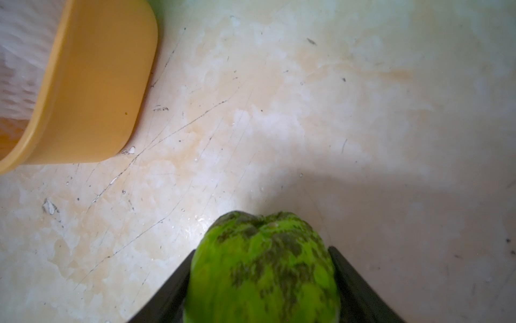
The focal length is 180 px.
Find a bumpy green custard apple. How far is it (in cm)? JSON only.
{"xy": [262, 269], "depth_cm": 6.2}
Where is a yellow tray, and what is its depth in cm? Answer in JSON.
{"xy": [79, 126], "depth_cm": 11.5}
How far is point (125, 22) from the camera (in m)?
0.122
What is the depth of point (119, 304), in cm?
15.4
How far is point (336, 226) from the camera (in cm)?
11.3
